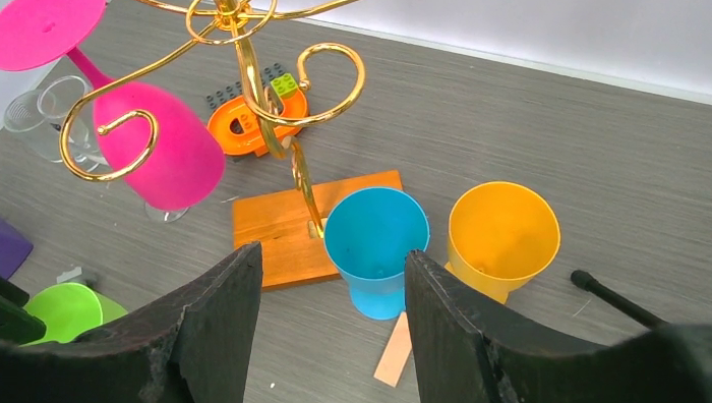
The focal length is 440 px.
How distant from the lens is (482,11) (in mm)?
615

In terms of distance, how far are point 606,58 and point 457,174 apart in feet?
0.876

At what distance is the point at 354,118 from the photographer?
0.619 m

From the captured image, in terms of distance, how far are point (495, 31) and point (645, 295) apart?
39.3 cm

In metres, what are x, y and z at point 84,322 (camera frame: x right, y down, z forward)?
(-0.225, 0.100, 0.351)

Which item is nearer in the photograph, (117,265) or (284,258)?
(284,258)

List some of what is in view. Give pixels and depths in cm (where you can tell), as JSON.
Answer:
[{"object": "rack", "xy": [250, 59], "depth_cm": 27.6}, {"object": "blue glass", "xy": [375, 235]}]

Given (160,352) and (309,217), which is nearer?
(160,352)

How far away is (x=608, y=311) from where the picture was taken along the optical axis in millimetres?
471

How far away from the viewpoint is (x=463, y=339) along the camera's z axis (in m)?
0.077

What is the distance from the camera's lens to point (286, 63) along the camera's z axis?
679 millimetres

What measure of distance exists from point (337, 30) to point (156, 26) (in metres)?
0.321

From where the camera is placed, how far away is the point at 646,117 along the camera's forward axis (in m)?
0.577

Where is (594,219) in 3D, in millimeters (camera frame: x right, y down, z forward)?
(276, 21, 519)

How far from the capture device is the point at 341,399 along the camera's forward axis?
45.4 centimetres

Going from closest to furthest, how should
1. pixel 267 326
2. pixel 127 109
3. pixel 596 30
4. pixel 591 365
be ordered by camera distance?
pixel 591 365, pixel 127 109, pixel 267 326, pixel 596 30

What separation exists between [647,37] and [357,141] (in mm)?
384

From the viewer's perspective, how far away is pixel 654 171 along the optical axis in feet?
1.775
